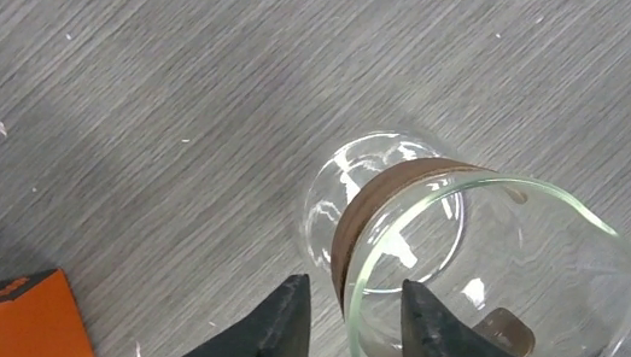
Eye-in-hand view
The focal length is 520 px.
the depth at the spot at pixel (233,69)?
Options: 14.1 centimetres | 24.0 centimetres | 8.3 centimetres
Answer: 24.0 centimetres
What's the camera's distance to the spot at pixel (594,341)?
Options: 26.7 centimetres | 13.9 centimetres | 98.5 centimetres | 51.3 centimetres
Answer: 26.7 centimetres
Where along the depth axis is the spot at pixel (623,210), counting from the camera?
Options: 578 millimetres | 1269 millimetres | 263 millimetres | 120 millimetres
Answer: 263 millimetres
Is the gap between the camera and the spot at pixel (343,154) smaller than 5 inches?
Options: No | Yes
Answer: No
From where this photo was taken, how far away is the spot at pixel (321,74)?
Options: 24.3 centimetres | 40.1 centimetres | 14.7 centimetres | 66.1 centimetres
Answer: 24.3 centimetres
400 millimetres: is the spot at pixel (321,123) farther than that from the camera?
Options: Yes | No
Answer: No
